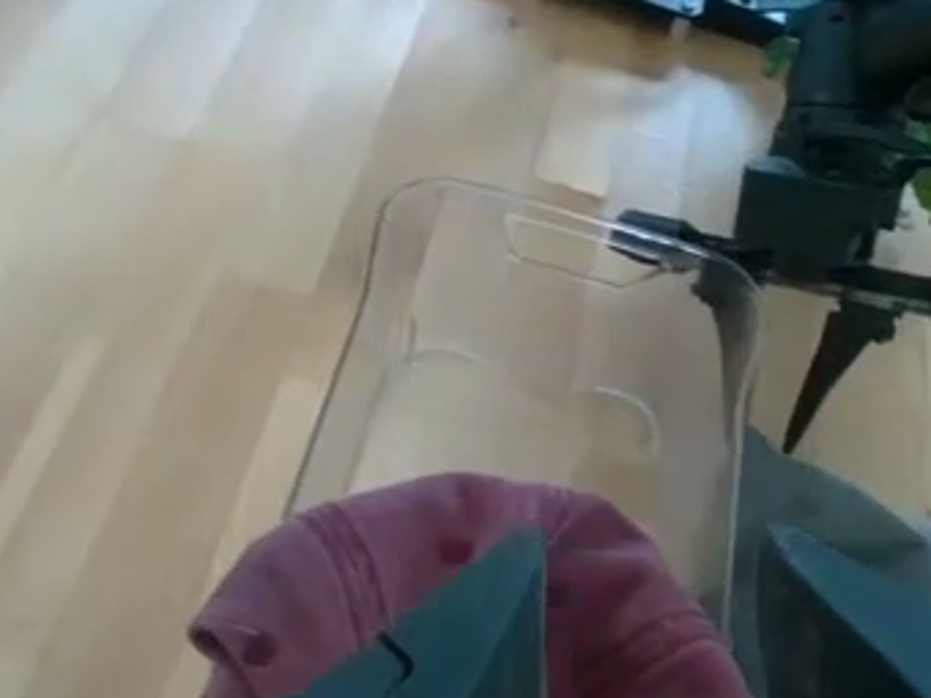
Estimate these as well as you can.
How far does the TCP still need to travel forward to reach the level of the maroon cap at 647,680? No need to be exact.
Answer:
13 centimetres more.
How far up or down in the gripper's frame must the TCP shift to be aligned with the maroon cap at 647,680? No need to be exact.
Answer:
It's 11 centimetres down in the gripper's frame.
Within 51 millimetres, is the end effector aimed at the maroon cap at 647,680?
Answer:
no
